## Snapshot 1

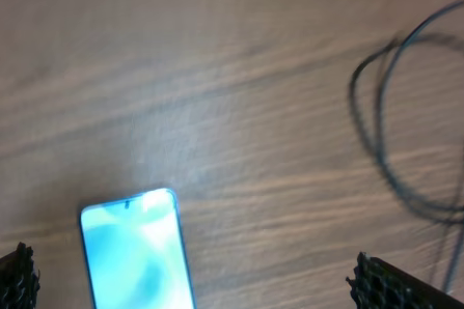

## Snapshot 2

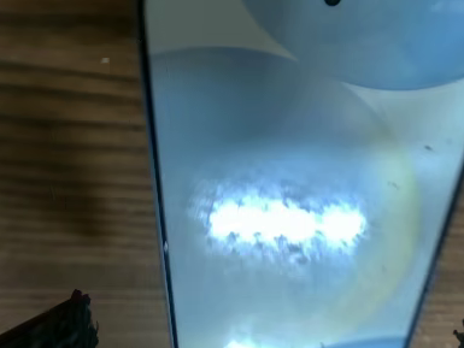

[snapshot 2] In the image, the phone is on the right.
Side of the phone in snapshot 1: left.
